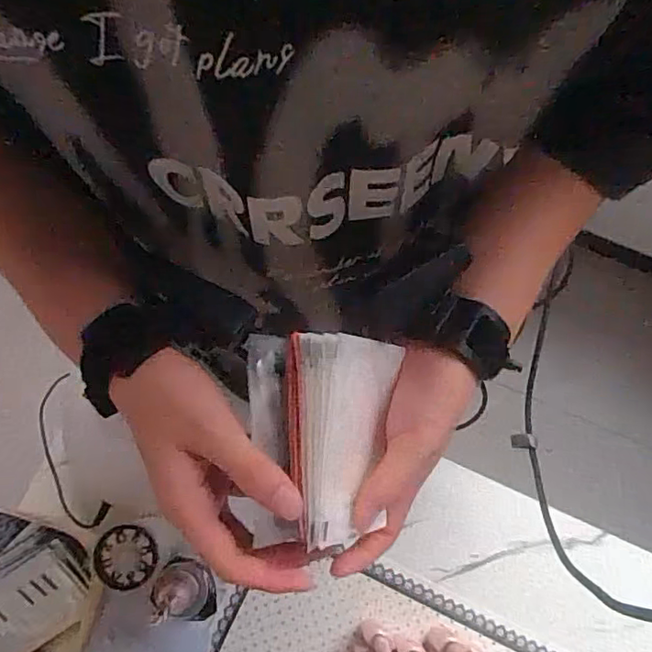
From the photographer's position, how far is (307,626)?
59.7 cm

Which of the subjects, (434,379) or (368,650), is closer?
(434,379)

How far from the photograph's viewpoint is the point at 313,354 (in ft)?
0.951

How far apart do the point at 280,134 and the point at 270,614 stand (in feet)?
1.754

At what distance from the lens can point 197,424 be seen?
27.5 cm

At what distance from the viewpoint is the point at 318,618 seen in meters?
0.598

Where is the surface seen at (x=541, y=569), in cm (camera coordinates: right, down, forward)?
(24.0, 27.3, 61.3)

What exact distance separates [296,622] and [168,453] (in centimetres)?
42.5

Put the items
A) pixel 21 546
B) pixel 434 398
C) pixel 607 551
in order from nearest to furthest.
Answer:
pixel 434 398 → pixel 21 546 → pixel 607 551

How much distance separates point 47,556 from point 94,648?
10.6 centimetres

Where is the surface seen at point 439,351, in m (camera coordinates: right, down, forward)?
(0.065, 0.015, 0.323)

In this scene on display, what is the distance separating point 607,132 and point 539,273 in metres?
0.084

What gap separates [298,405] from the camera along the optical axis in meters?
0.290

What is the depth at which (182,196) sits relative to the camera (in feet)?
1.036

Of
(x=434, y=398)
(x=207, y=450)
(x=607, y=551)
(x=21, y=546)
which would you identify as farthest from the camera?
(x=607, y=551)

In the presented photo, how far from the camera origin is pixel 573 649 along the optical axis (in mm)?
601

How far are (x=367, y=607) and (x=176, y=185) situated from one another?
0.506 meters

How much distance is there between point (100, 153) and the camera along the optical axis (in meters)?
0.285

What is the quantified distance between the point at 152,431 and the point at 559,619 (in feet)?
1.802

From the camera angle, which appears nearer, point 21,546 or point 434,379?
point 434,379

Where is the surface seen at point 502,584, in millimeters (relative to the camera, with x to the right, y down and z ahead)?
(197, 291, 614)

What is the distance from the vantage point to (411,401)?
12.53 inches
